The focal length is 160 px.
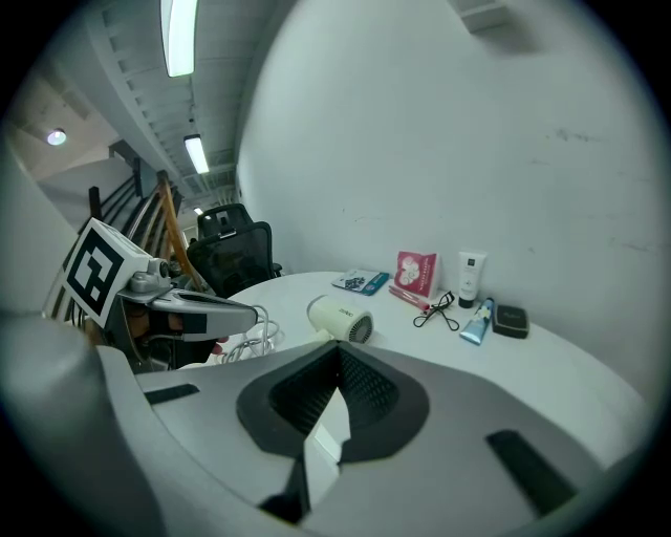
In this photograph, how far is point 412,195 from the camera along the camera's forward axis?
0.320 metres

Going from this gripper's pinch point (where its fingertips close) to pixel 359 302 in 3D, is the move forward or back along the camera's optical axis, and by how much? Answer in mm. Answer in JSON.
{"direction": "forward", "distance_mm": 273}

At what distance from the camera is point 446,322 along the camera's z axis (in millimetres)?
249

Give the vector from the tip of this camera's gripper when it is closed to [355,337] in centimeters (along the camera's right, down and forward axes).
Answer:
(3.7, 5.5, 12.3)

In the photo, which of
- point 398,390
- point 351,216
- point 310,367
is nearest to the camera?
point 398,390

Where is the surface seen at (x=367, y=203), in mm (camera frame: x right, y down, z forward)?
(89, -180, 435)

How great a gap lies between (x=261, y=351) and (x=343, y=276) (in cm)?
32.5

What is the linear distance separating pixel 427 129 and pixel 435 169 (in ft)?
0.276

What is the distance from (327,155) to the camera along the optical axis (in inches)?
19.13

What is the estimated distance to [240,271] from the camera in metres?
0.928

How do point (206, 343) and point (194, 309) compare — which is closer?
point (194, 309)

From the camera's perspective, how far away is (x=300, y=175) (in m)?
0.679

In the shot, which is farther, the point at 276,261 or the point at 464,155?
the point at 276,261

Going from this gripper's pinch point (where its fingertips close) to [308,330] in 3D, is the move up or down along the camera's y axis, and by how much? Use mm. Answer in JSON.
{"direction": "down", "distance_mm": 84}

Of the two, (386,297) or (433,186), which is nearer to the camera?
(433,186)

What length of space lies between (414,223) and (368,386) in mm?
355

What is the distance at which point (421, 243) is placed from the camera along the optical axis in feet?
1.127

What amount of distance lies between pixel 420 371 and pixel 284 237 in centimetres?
121.1

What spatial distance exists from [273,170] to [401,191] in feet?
3.175

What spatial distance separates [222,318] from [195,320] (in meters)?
0.025

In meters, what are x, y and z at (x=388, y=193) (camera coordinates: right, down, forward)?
(0.130, -0.183, 0.368)

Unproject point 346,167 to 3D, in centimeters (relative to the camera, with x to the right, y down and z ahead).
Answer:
(3.1, -30.6, 44.3)

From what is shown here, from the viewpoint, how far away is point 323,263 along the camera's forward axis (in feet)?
2.566

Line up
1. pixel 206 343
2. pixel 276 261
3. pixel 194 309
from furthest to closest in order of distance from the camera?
1. pixel 276 261
2. pixel 206 343
3. pixel 194 309

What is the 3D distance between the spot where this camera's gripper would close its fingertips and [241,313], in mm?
94

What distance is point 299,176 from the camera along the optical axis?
692 millimetres

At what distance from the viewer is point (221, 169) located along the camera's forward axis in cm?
237.6
